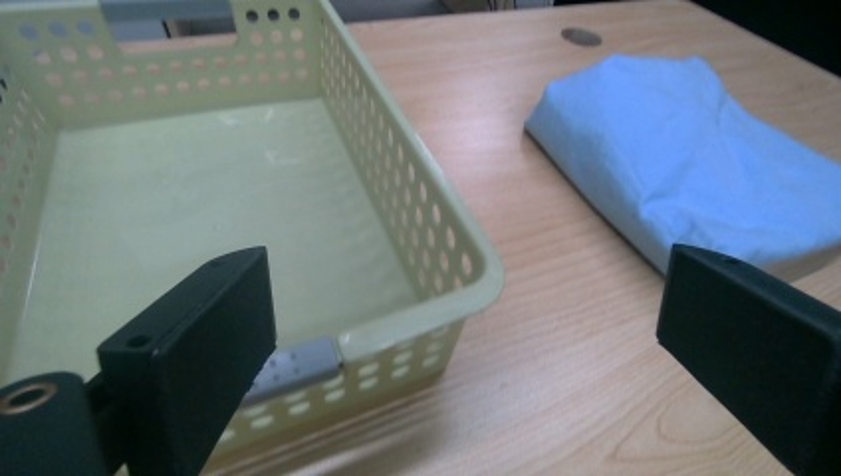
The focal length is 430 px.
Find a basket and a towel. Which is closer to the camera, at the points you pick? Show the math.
Basket: pixel (197, 147), depth ≈ 31.2 cm
Towel: pixel (693, 175), depth ≈ 27.9 cm
Compare the depths: 27.9 < 31.2
Closer: towel
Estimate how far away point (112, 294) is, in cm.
22.9
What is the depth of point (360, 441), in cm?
19.2
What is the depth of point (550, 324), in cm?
24.1
